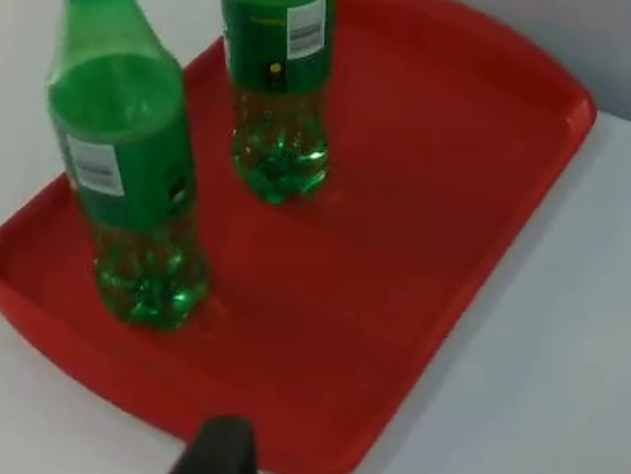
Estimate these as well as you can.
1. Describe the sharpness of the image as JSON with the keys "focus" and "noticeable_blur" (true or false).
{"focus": "soft", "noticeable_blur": true}
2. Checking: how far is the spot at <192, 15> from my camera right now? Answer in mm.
736 millimetres
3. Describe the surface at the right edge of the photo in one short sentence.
It is a plain, smooth, pale grey or white surface.
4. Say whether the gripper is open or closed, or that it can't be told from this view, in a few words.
Can't tell from this view
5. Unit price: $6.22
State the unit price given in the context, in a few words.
$6.22
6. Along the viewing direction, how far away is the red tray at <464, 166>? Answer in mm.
636 millimetres
